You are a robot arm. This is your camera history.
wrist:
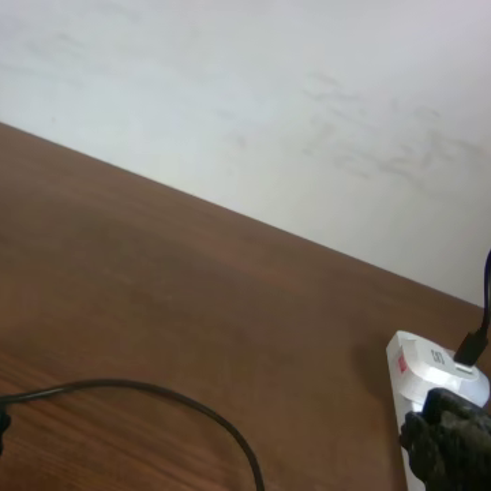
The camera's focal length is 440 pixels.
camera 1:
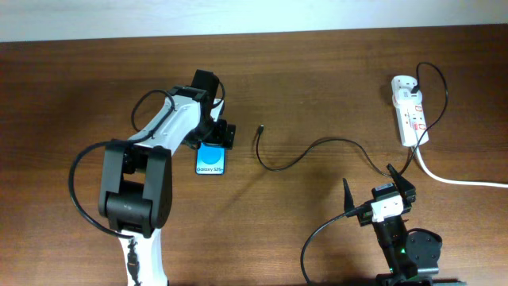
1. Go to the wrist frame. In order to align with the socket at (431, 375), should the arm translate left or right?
That's right.
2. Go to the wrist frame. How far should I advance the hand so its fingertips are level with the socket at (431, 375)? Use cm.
About 19.7 cm along the axis.
